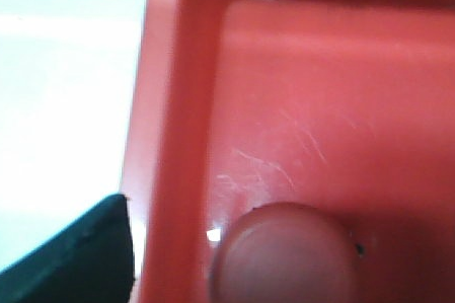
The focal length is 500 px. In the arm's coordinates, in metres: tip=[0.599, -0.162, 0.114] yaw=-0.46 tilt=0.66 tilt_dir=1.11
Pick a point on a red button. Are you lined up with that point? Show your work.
Red button: at (288, 275)
Going straight down, the gripper lands at: (304, 228)
Error right in the picture ≈ -0.004 m
Error up in the picture ≈ -0.011 m
Picture right, in the arm's axes = (cos(yaw), sin(yaw)) = (cos(-0.46), sin(-0.46)) = (0.896, -0.444)
Picture up, in the arm's axes = (-sin(yaw), cos(yaw)) = (0.444, 0.896)
Move = error right × picture right + error up × picture up = -0.004 × (0.896, -0.444) + (-0.011) × (0.444, 0.896) = (-0.008, -0.008) m
Goal = tip + move = (0.599, -0.162) + (-0.008, -0.008) = (0.591, -0.170) m
Distance to move = √((-0.008)² + (-0.008)²) = 0.011 m
Lined up (within 0.02 m)? 0.011 < 0.02, so yes
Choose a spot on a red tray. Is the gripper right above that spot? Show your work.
Red tray: at (396, 112)
Going straight down, the gripper lands at: (304, 228)
Error right in the picture ≈ 0.040 m
Error up in the picture ≈ 0.048 m
Picture right, in the arm's axes = (cos(yaw), sin(yaw)) = (cos(-0.46), sin(-0.46)) = (0.896, -0.444)
Picture up, in the arm's axes = (-sin(yaw), cos(yaw)) = (0.444, 0.896)
Move = error right × picture right + error up × picture up = 0.040 × (0.896, -0.444) + 0.048 × (0.444, 0.896) = (0.057, 0.025) m
Goal = tip + move = (0.599, -0.162) + (0.057, 0.025) = (0.656, -0.137) m
Distance to move = √(0.057² + 0.025²) = 0.062 m
Lined up (within 0.02 m)? 0.062 ≥ 0.02, so no
